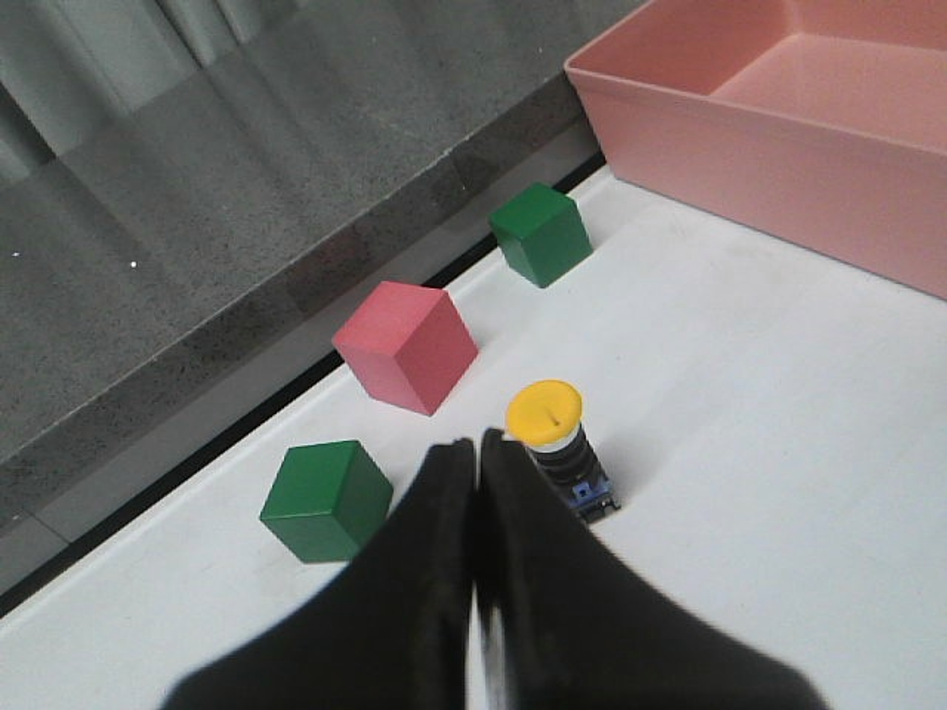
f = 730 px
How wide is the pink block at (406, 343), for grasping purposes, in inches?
3.2 in
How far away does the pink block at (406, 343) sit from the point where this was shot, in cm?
44.0 cm
